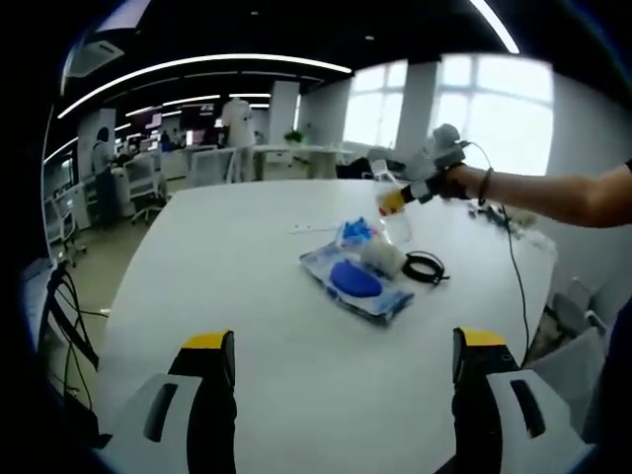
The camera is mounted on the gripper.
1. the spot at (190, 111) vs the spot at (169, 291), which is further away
spot at (190, 111)
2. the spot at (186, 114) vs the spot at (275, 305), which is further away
spot at (186, 114)
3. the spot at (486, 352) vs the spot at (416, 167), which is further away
spot at (416, 167)
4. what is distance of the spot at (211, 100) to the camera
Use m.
4.06
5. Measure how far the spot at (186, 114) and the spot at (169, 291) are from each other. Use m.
3.20
